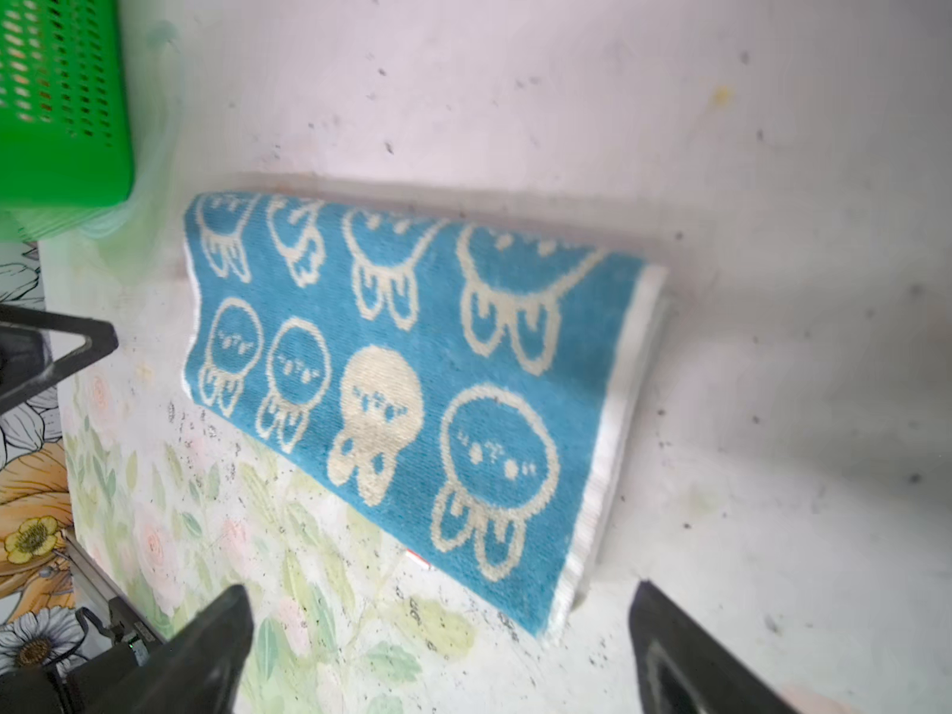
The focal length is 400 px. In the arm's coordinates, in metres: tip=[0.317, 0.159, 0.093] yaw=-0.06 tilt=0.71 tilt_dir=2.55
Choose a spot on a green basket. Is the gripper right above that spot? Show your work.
Green basket: pixel (8, 97)
Going straight down, the gripper lands at: (540, 506)
Offset right in the image ≈ -0.338 m
Offset up in the image ≈ 0.197 m
Image right, in the arm's axes = (cos(yaw), sin(yaw)) = (cos(-0.06), sin(-0.06)) = (0.998, -0.060)
Image up, in the arm's axes = (-sin(yaw), cos(yaw)) = (0.060, 0.998)
Move = offset right × image right + offset up × image up = -0.338 × (0.998, -0.060) + 0.197 × (0.060, 0.998) = (-0.326, 0.217) m
Target = tip + move = (0.317, 0.159) + (-0.326, 0.217) = (-0.009, 0.376) m
Length of the move = √((-0.326)² + 0.217²) = 0.392 m
Lined up (within 0.02 m)? 0.392 ≥ 0.02, so no
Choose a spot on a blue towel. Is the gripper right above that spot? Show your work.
Blue towel: pixel (425, 353)
Going straight down, the gripper lands at: (540, 506)
Offset right in the image ≈ -0.053 m
Offset up in the image ≈ 0.049 m
Image right, in the arm's axes = (cos(yaw), sin(yaw)) = (cos(-0.06), sin(-0.06)) = (0.998, -0.060)
Image up, in the arm's axes = (-sin(yaw), cos(yaw)) = (0.060, 0.998)
Move = offset right × image right + offset up × image up = -0.053 × (0.998, -0.060) + 0.049 × (0.060, 0.998) = (-0.050, 0.052) m
Target = tip + move = (0.317, 0.159) + (-0.050, 0.052) = (0.267, 0.211) m
Length of the move = √((-0.050)² + 0.052²) = 0.072 m
Lined up (within 0.02 m)? 0.072 ≥ 0.02, so no
